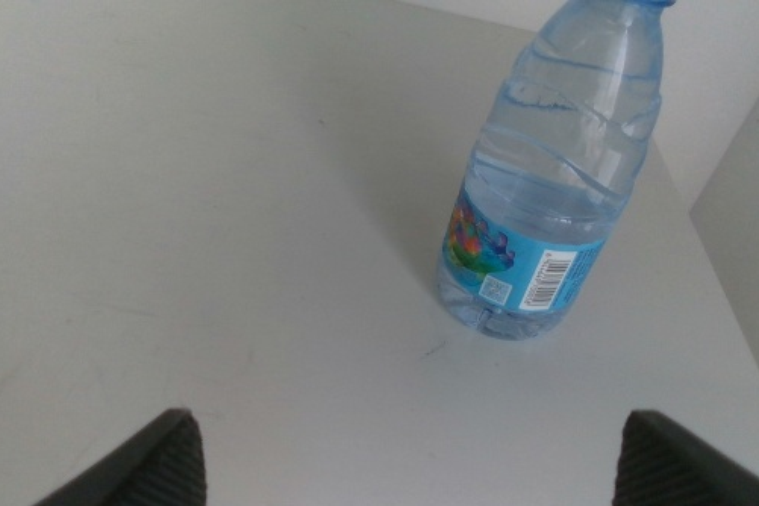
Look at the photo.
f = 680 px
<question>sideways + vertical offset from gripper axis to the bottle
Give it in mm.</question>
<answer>right by 59, up by 25</answer>
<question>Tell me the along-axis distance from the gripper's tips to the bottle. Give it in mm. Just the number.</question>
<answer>151</answer>
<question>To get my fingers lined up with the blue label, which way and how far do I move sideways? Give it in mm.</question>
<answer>right by 50</answer>
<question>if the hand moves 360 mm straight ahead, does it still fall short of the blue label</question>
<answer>No</answer>
